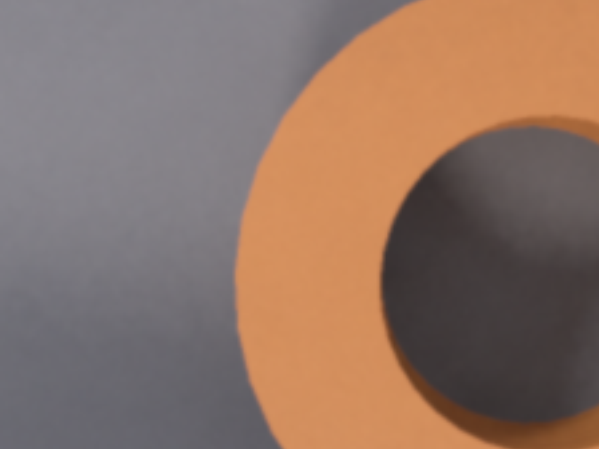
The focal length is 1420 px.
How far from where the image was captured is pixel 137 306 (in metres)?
0.15

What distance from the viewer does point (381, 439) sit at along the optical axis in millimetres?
132

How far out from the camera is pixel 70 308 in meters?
0.15

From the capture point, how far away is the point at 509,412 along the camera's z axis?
0.494ft
